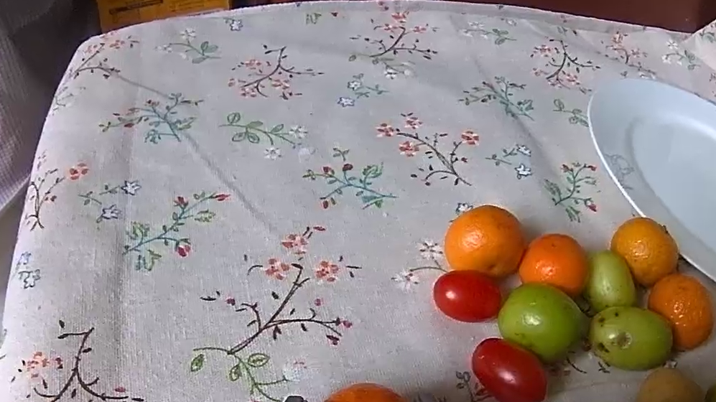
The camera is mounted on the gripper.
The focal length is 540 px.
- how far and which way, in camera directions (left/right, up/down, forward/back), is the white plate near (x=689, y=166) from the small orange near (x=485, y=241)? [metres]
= 0.164 right, then 0.059 up, then 0.093 forward
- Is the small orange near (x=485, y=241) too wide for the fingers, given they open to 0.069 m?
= No
